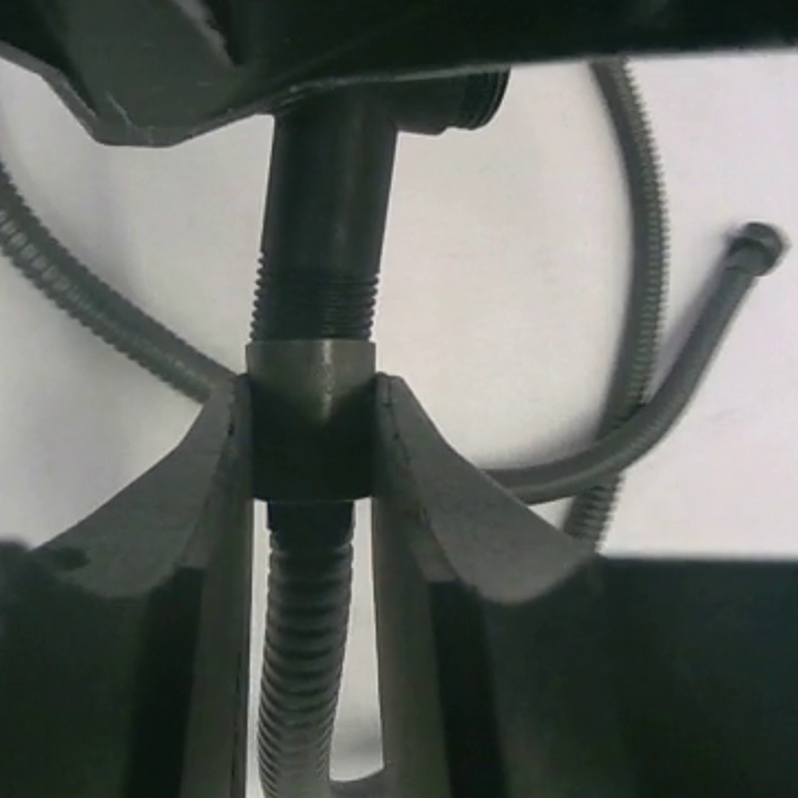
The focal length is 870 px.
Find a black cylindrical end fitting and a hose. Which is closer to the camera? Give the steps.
Black cylindrical end fitting: pixel (759, 246), depth: about 40.5 cm
Hose: pixel (76, 290), depth: about 23.5 cm
Compare the depths: 23.5 < 40.5
Closer: hose
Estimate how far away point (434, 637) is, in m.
0.068
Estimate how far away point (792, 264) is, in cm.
44.5
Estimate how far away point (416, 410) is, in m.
0.125
